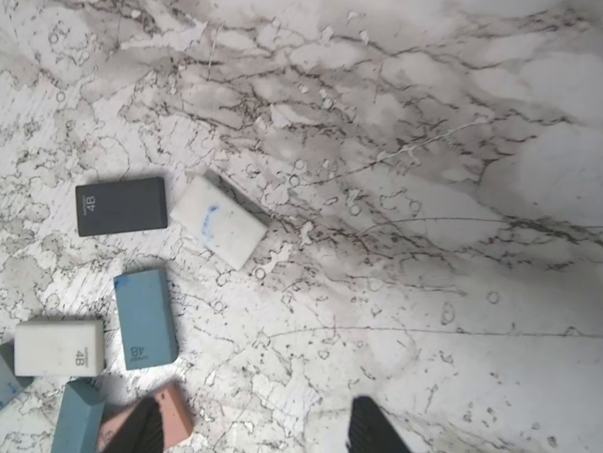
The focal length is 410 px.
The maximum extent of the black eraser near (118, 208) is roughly 2 inches.
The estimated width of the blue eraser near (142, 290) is 1 inch.
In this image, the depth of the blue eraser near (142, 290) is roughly 8 inches.
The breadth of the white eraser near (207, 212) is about 1 inch.
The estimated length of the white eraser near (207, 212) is 2 inches.
